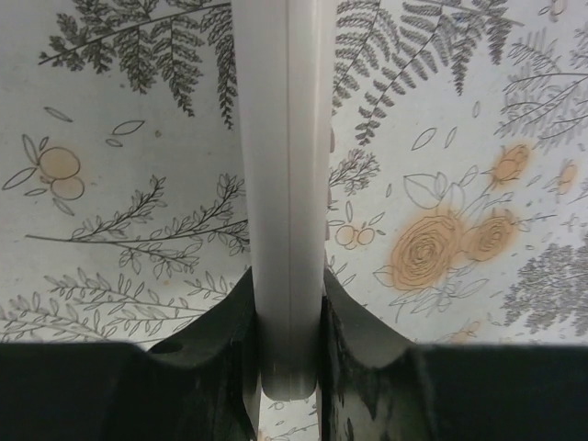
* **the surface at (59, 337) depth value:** 13.6 cm.
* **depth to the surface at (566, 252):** 23.5 cm.
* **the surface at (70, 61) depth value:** 10.4 cm.
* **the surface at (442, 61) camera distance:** 14.6 cm.
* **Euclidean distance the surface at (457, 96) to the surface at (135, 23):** 11.8 cm.
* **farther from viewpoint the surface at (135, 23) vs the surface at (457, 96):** The surface at (457, 96).
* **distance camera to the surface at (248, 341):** 9.6 cm.
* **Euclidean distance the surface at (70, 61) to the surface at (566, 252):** 26.4 cm.
